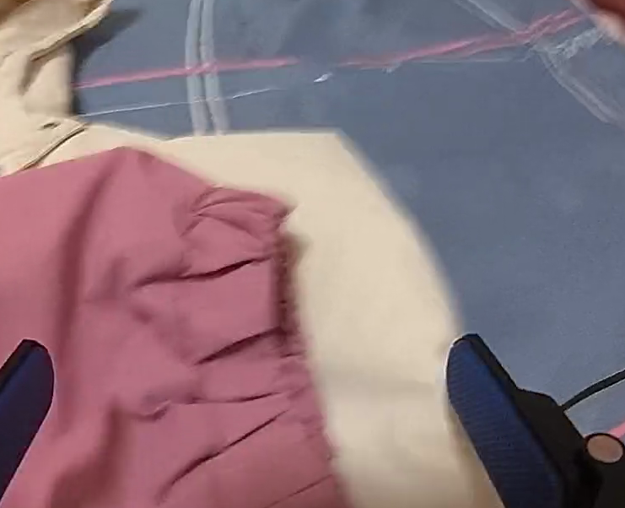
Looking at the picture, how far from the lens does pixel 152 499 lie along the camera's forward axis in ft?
0.357

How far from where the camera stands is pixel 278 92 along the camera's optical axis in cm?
35.8

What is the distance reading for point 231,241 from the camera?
0.446 ft

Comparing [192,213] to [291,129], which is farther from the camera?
[291,129]

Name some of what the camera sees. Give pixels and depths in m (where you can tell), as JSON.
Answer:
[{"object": "blue bedspread", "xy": [555, 156], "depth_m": 0.309}, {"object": "gathered cuff", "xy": [235, 326]}]

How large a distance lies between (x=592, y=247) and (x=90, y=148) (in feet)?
0.885

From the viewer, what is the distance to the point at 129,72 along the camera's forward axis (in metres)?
0.372

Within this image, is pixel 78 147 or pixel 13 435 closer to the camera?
pixel 13 435

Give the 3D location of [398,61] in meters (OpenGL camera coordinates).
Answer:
(0.073, 0.155, -0.399)

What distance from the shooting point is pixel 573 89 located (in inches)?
14.87

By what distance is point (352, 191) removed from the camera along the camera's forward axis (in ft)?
0.621

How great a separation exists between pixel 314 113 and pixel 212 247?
0.736 feet

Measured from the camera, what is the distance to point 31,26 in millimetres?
330

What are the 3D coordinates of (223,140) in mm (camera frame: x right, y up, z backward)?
(-36, 47, -209)

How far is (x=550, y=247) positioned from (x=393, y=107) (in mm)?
153

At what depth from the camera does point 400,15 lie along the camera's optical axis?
46.7 cm

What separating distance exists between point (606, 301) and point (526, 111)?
0.178 metres

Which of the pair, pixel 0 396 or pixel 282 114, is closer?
pixel 0 396
